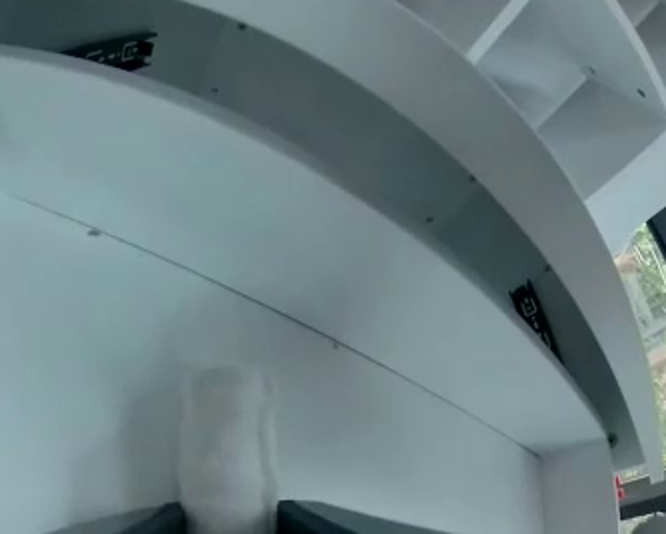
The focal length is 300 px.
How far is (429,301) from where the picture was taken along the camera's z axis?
0.16 meters

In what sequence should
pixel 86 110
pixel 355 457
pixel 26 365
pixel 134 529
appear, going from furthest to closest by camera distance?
pixel 355 457 → pixel 86 110 → pixel 26 365 → pixel 134 529

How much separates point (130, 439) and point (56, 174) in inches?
5.02

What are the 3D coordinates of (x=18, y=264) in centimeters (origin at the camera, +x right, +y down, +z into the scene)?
(-13.6, -1.3, 9.0)

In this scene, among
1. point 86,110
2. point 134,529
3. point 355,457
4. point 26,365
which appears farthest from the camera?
point 355,457

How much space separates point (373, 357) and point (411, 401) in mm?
42

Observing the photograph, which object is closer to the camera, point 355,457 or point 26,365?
point 26,365

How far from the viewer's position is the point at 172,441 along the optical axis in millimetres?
90

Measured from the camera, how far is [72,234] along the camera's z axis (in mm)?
117

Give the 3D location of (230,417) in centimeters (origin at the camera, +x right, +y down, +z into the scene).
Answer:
(-3.1, 4.8, 8.4)

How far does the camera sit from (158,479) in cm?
7.7

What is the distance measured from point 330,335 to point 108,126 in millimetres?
152

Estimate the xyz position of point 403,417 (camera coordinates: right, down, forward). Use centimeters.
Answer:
(4.9, 9.0, 18.0)

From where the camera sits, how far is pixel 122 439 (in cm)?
7.8

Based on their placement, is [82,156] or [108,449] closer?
[108,449]

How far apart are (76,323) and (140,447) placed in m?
0.06

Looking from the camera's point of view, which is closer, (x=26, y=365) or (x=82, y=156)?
(x=26, y=365)

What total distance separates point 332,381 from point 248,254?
8.2 centimetres

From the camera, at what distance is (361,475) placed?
13.6cm

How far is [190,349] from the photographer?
0.12 meters

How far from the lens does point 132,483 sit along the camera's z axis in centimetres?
7.0

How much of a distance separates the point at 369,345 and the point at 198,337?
102 mm

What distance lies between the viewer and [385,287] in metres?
0.15
